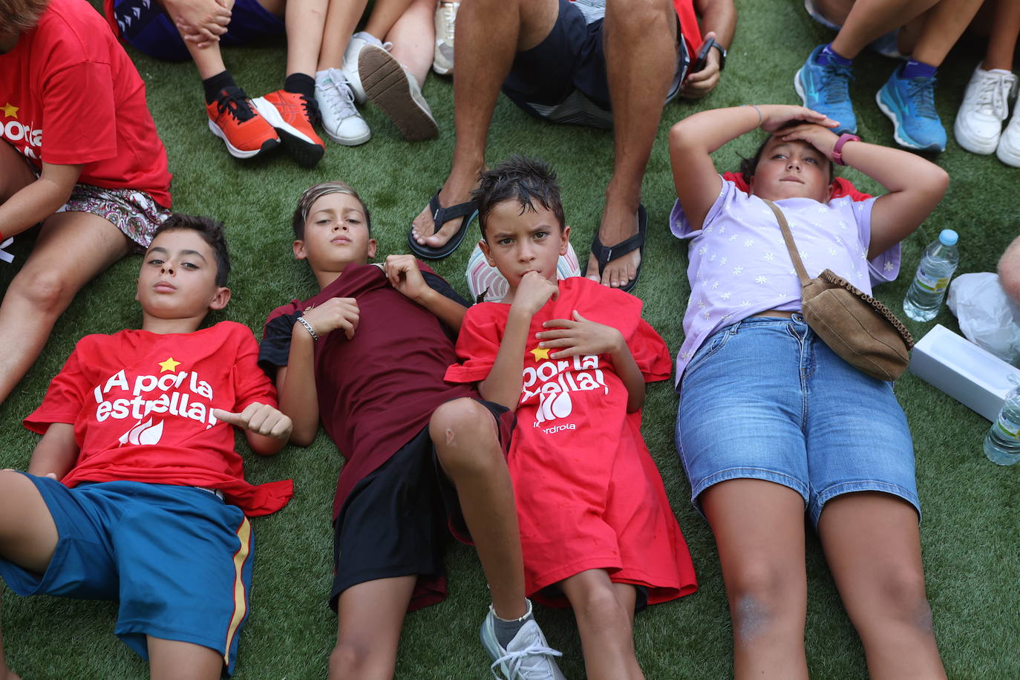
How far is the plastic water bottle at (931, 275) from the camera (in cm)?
252.9
